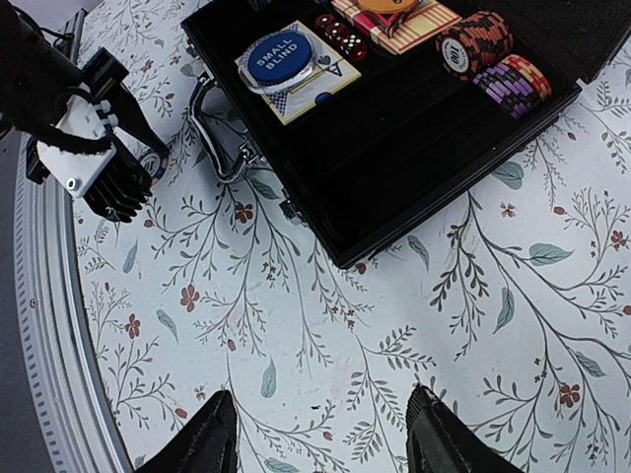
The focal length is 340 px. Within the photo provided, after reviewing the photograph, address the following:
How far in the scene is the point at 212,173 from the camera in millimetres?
251

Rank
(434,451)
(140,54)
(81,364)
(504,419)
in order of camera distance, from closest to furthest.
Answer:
1. (434,451)
2. (504,419)
3. (81,364)
4. (140,54)

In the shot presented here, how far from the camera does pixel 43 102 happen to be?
0.15 metres

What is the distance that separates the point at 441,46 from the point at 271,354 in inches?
9.46

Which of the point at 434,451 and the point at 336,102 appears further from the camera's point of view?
the point at 336,102

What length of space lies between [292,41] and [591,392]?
0.31 meters

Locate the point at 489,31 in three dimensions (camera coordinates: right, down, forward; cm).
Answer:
(11.4, -13.5, 17.5)

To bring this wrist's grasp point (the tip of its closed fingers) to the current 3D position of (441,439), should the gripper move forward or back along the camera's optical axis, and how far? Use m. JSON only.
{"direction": "back", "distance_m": 0.029}

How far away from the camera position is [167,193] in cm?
25.8

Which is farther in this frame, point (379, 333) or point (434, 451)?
point (379, 333)

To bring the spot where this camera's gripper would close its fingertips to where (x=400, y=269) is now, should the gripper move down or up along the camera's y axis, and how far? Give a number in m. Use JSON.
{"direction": "up", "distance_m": 0.031}

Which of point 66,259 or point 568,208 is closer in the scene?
point 568,208

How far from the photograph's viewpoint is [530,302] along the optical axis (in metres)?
0.17

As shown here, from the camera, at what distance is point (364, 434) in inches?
6.96

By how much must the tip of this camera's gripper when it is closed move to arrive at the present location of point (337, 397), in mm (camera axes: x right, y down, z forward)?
(11, 46, 93)

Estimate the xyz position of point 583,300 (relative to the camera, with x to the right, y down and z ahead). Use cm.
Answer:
(16.5, 4.1, 16.1)

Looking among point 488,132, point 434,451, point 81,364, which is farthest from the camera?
point 81,364

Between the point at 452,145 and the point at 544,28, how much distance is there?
11.9 cm

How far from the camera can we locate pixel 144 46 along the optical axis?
0.34 m

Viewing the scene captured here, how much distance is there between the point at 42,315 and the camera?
0.884 feet

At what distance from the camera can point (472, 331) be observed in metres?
0.18

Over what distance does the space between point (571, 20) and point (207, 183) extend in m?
0.30

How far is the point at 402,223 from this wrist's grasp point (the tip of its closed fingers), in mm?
107

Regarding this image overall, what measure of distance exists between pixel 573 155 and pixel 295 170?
0.631ft

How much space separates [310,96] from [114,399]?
11.28 inches

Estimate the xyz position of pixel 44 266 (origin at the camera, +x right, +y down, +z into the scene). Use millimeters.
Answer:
(-301, 35, 286)

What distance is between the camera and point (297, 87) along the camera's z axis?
22.0cm
